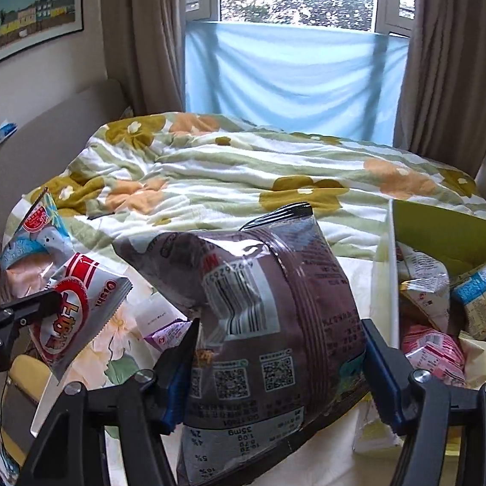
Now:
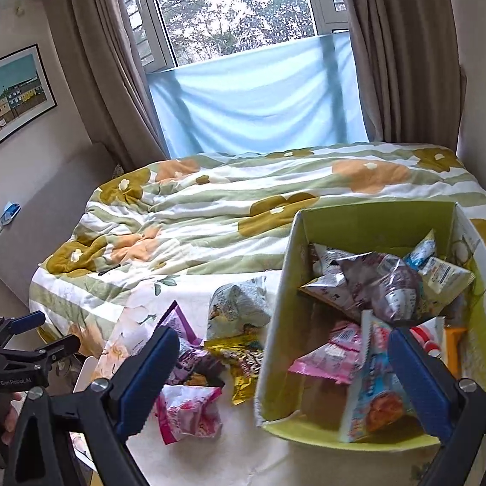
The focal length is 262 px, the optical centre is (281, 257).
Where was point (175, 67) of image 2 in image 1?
[218, 21]
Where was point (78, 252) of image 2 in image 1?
[69, 189]
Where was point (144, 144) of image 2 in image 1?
[163, 92]
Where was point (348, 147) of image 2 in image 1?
[376, 147]
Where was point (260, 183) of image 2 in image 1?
[287, 159]
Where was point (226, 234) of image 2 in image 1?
[246, 203]
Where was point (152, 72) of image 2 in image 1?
[193, 20]
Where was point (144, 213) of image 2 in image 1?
[150, 162]
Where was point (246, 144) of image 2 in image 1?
[269, 117]
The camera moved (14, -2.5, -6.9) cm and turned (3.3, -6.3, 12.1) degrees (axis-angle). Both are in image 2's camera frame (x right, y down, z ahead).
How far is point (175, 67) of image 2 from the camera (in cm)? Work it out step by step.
Same point in image 1: (218, 21)
Lens distortion: too large to triangulate
Estimated depth ≈ 116.9 cm
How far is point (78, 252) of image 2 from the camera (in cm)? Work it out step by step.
Same point in image 1: (69, 189)
Lens distortion: too large to triangulate
Estimated depth ≈ 90.6 cm
